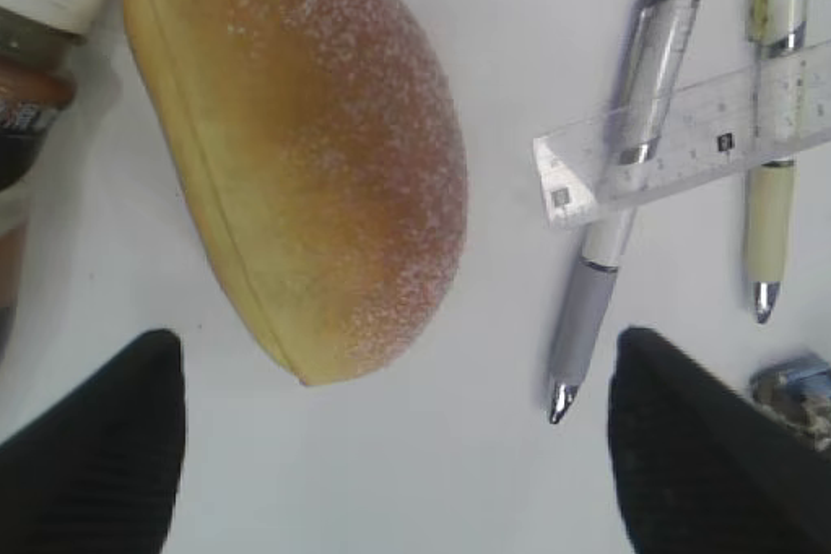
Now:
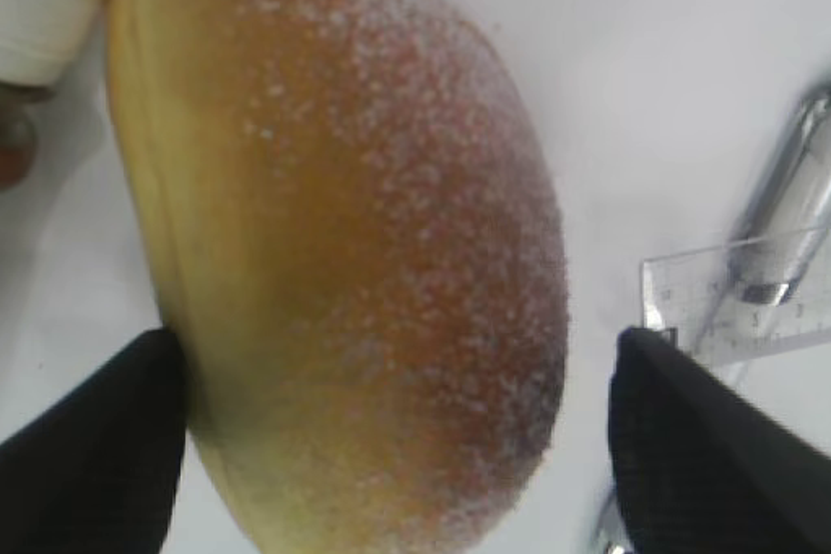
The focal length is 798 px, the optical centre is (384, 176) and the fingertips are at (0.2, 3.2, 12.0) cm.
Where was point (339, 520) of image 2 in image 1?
[329, 298]
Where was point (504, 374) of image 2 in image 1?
[419, 167]
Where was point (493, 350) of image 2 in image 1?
[408, 148]
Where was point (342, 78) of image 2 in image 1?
out of view
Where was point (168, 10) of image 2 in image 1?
out of view
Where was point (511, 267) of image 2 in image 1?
[410, 94]
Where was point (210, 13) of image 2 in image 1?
out of view
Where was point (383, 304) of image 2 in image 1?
[333, 126]
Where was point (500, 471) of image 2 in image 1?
[430, 240]
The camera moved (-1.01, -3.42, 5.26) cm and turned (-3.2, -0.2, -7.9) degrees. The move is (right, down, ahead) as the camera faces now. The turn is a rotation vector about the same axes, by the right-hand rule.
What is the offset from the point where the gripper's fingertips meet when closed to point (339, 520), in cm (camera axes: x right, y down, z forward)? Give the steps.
In image 1: (329, 298)
Lens distortion: small
Without the rotation = (329, 298) rotated by (3.2, 0.2, 7.9) degrees = (319, 244)
Parallax in y = 244 - 520 = -276 px
Pixels from centre = 244 - 176 = 68 px
Depth = (focal length * move down - pixels from centre * move ahead) / parallax = (798 * (-3.42) - 68 * 5.26) / (-276) = (-2729.16 - 357.68) / (-276) = -3086.84 / (-276) = 11.2 cm
Right of the camera = (x - centre x) * depth / focal length = (339 - 384) * 11.2 / 798 = -0.6 cm
Down from the camera = (y - centre y) * depth / focal length = (520 - 176) * 11.2 / 798 = 4.8 cm
Offset = (right, down, depth) - fingertips = (-0.6, 4.8, 11.2) - (0.2, 3.2, 12.0) = (-0.8, 1.6, -0.8) cm
Between the fingers? maybe
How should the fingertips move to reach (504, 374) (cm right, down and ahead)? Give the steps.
In image 1: (419, 167)
Lens distortion: small
Without the rotation = (419, 167) rotated by (3.2, 0.2, 7.9) degrees = (426, 128)
Parallax in y = 128 - 374 = -246 px
Pixels from centre = 128 - 176 = -48 px
Depth = (focal length * move down - pixels from centre * move ahead) / parallax = (798 * (-3.42) - (-48) * 5.26) / (-246) = (-2729.16 - (-252.48)) / (-246) = -2476.68 / (-246) = 10.1 cm
Right of the camera = (x - centre x) * depth / focal length = (504 - 384) * 10.1 / 798 = 1.5 cm
Down from the camera = (y - centre y) * depth / focal length = (374 - 176) * 10.1 / 798 = 2.5 cm
Offset = (right, down, depth) - fingertips = (1.5, 2.5, 10.1) - (0.2, 3.2, 12.0) = (1.3, -0.7, -1.9) cm
Between the fingers? maybe
